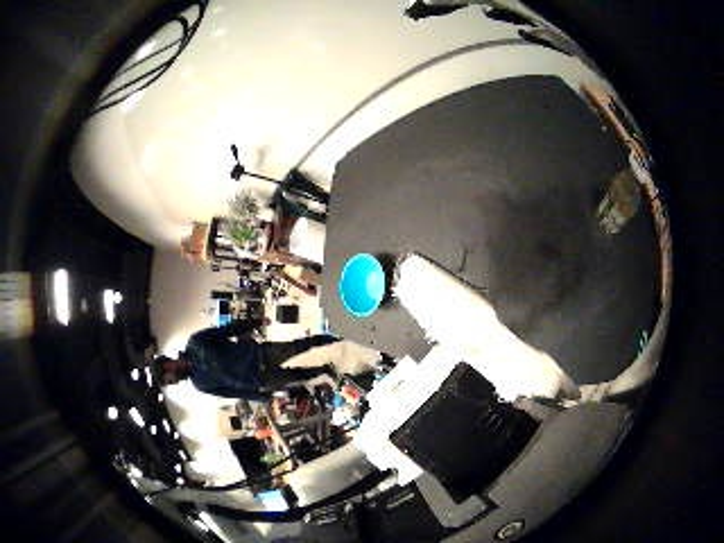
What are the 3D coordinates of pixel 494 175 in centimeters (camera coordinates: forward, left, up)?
(32.2, -32.4, 22.6)

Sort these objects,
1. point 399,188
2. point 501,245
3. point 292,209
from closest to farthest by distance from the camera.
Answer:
point 501,245 < point 399,188 < point 292,209

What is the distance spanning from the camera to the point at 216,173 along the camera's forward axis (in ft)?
3.033

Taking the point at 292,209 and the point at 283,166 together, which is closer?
the point at 283,166

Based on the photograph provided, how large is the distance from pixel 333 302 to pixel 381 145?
0.687 metres

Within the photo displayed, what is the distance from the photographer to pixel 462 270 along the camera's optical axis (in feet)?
1.197

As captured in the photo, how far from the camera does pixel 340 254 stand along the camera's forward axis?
707 millimetres

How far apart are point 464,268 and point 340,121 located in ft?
2.680

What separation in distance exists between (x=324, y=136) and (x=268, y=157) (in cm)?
39.4

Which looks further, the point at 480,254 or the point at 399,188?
the point at 399,188

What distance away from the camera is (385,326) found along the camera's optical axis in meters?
0.494

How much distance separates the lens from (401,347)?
44.6 cm

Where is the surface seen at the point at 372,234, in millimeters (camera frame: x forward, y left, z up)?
(594, -38, 117)

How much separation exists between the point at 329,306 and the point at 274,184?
3.405 feet

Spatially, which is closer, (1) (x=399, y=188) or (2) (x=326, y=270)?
(1) (x=399, y=188)

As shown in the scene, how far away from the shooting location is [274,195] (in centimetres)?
119.2

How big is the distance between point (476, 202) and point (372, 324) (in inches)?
17.82

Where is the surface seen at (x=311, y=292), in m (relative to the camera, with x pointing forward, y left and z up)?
(2.316, 0.690, -0.347)

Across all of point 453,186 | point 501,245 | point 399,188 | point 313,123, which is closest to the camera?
point 501,245

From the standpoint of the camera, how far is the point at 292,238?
4.315 feet

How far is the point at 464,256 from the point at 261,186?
143.2 centimetres

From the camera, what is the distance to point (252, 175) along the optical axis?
2.763ft

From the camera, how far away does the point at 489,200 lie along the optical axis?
331 mm
